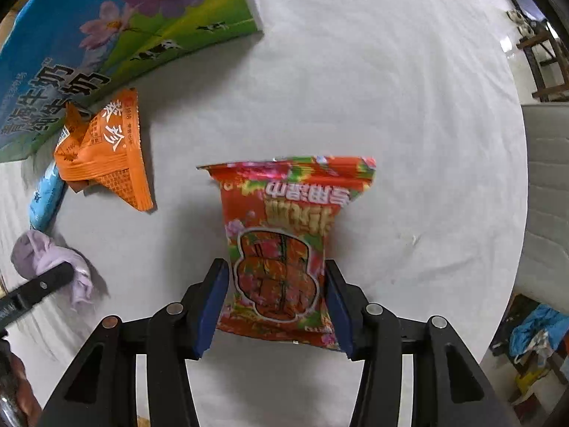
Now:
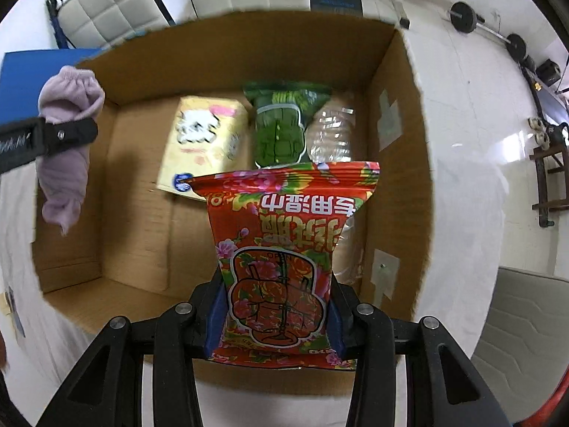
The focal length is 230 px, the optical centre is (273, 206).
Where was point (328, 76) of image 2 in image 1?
out of view
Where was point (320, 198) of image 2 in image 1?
moved
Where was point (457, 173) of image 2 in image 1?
out of view
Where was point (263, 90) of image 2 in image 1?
out of view
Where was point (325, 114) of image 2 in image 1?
out of view
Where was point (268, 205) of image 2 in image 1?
moved
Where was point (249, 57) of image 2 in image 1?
out of view
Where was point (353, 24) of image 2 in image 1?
out of view
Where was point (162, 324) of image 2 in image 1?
on the gripper
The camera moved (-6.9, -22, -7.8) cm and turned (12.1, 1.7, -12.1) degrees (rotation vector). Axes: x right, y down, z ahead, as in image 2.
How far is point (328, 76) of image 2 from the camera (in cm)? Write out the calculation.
Same point in image 1: out of view, so can't triangulate
Depth by eye ≈ 19.1 cm
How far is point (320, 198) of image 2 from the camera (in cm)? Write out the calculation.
Same point in image 1: it moved, so can't triangulate
Depth by eye ≈ 8.0 cm
